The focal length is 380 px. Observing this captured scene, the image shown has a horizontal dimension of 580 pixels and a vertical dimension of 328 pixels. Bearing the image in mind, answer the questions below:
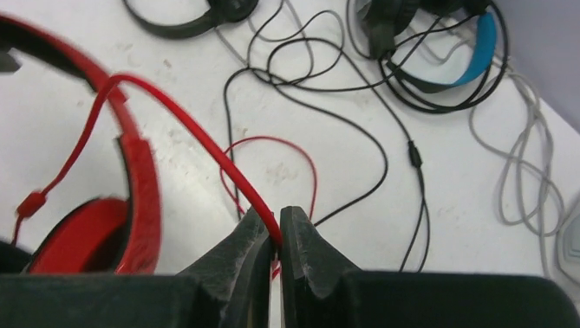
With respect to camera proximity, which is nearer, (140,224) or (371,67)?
(140,224)

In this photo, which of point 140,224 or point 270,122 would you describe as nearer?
point 140,224

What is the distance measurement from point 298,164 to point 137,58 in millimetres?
233

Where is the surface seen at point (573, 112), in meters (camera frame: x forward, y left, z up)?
(0.527, -0.396, 0.073)

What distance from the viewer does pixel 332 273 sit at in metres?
0.080

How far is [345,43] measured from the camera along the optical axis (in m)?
0.506

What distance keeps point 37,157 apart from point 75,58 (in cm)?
27.6

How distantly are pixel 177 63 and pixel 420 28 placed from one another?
1.101 ft

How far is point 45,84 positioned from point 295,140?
0.297 metres

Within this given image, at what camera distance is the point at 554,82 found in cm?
51.6

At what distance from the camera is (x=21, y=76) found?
0.422 metres

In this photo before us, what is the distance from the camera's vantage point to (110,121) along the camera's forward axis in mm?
429

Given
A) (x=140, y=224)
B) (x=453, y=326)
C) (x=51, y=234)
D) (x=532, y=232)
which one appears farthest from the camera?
(x=532, y=232)

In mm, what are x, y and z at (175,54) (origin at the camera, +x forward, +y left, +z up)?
(461, 141, 136)

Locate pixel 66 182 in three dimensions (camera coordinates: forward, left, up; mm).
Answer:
(405, 245, -20)

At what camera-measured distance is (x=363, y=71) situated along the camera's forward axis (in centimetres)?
50.1

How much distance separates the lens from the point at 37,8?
44.4 centimetres

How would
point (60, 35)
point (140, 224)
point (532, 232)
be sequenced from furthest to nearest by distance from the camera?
point (532, 232), point (60, 35), point (140, 224)

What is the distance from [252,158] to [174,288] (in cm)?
41.4

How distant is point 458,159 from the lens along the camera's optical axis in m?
0.496

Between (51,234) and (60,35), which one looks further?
(60,35)

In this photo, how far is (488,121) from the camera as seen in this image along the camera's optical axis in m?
0.517

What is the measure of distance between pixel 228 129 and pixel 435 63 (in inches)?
11.84
